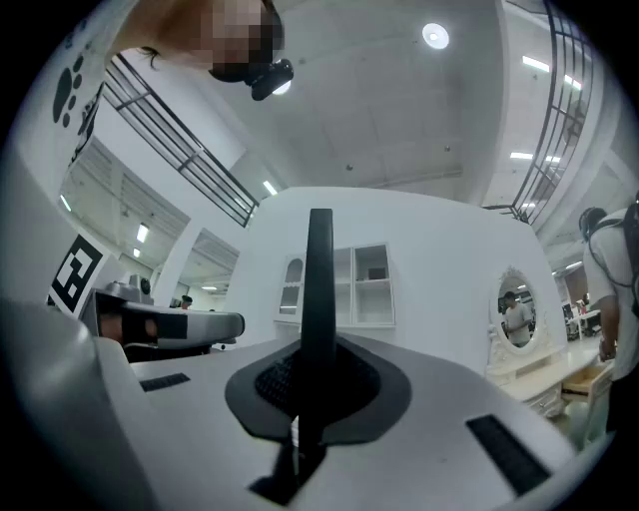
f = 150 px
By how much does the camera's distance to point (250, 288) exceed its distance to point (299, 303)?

0.76 m.

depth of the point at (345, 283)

1.25 m.

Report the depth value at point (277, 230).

2.51 m.

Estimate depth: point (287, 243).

2.20 m.

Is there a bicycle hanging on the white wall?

No, there is no bicycle on the wall.

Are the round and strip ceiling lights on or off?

Switched on

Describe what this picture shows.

A fisheye view of a bright white room with a dark upright piece in front, a wall cabinet, an ornate mirror over a white table, and people at the upper left and right edges.

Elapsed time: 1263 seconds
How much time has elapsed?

The elapsed time is 1263 seconds.

